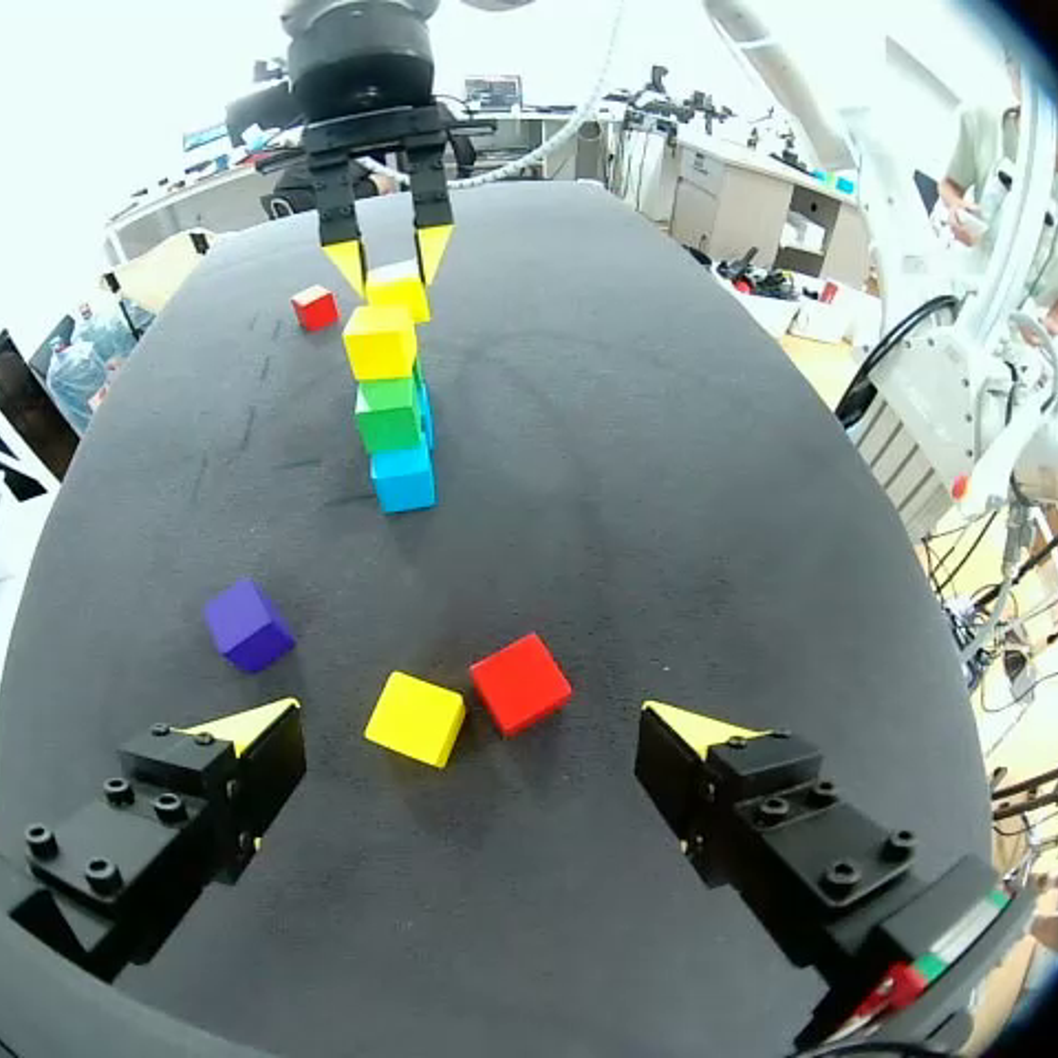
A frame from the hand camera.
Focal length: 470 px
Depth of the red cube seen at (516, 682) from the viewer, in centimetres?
17.8
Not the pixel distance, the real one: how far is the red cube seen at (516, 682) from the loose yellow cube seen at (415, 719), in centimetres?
4.3
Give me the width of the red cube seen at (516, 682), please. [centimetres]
3.4
